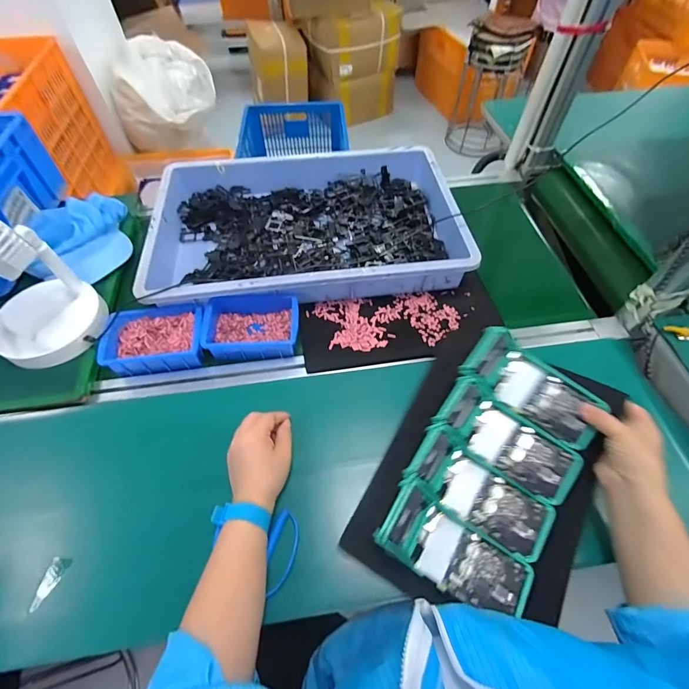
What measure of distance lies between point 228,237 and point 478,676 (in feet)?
2.342

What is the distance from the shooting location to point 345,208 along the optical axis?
0.763 metres

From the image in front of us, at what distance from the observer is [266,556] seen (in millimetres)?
411

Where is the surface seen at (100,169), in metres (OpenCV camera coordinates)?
(-0.882, -0.633, 1.312)

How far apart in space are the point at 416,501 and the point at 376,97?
2622mm

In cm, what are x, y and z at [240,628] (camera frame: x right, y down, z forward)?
(-10.2, 27.6, 35.4)

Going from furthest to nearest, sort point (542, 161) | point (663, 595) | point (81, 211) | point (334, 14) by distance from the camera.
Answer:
point (334, 14)
point (542, 161)
point (81, 211)
point (663, 595)

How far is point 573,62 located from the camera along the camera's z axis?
26.29 inches

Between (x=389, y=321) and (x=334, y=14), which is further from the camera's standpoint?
(x=334, y=14)

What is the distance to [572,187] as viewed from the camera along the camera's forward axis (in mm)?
804

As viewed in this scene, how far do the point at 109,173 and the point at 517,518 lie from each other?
5.521ft

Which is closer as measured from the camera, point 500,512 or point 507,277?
point 500,512

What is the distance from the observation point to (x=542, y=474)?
17.63 inches

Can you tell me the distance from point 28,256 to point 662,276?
873 millimetres

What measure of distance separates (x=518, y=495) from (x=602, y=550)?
0.108 meters

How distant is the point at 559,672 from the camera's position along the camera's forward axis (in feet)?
0.817

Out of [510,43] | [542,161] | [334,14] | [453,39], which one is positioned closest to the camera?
[542,161]

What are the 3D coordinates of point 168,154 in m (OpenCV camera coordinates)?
(-0.728, -0.786, 1.503)

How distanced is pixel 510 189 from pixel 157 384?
877 millimetres

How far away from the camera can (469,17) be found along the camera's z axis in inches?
84.35

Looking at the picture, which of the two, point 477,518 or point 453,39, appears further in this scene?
point 453,39

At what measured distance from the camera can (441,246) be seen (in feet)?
2.320

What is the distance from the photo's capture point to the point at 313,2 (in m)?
1.848
